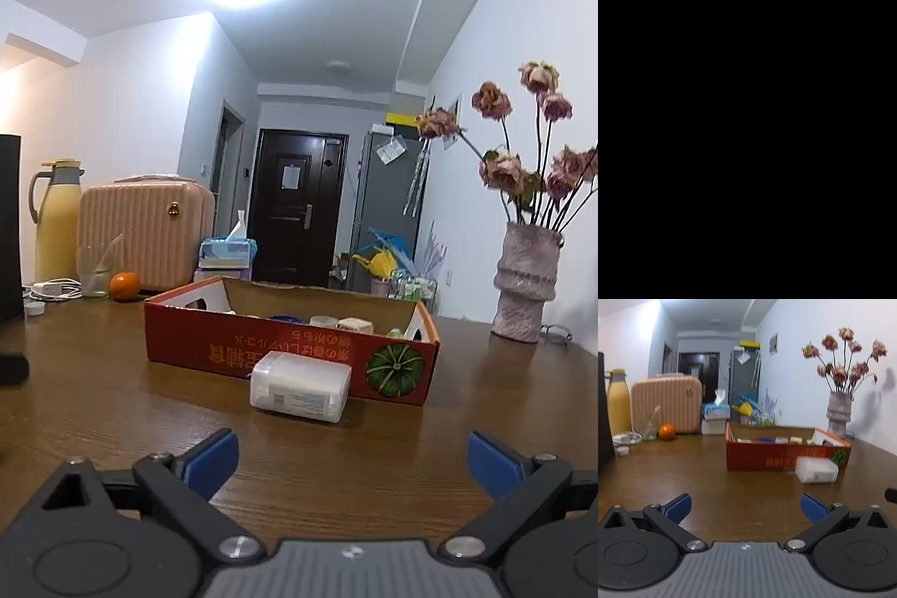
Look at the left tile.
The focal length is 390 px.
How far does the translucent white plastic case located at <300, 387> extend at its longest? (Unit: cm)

8.5 centimetres.

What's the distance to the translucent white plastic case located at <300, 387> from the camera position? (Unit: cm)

32.5 centimetres.

